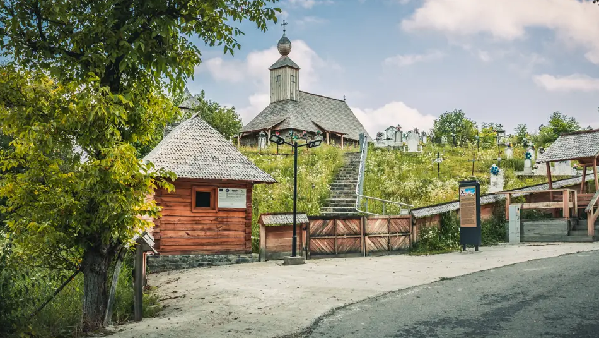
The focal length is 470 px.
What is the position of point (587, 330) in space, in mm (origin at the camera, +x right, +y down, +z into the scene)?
(3808, 2121, 6370)

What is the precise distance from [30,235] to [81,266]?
3.25ft

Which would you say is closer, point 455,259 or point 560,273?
point 560,273

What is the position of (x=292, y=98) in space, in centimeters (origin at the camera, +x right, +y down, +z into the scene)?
(-61, -642, 4328)

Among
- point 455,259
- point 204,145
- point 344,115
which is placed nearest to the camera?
point 455,259

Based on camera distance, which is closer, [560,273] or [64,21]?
[64,21]

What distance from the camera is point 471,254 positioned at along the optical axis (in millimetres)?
14396

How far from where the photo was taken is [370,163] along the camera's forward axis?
90.1ft

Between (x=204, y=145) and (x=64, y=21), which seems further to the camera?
(x=204, y=145)

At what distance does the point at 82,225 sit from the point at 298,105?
36155 millimetres

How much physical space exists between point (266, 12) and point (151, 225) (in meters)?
4.09

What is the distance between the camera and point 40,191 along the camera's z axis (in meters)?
7.08

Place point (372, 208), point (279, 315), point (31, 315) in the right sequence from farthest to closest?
1. point (372, 208)
2. point (279, 315)
3. point (31, 315)

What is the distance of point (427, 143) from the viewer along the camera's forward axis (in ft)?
124

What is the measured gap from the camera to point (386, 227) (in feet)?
52.1

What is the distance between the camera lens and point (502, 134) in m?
32.9

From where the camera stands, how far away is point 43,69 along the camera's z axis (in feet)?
23.4

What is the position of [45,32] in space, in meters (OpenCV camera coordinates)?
(-3.90, -2.09, 7.17)

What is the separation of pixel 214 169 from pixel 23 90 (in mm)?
8652

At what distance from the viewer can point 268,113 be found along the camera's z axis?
42145 millimetres

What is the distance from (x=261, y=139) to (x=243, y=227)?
784 inches

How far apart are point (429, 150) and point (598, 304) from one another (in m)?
24.8

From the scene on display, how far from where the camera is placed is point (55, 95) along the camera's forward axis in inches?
279
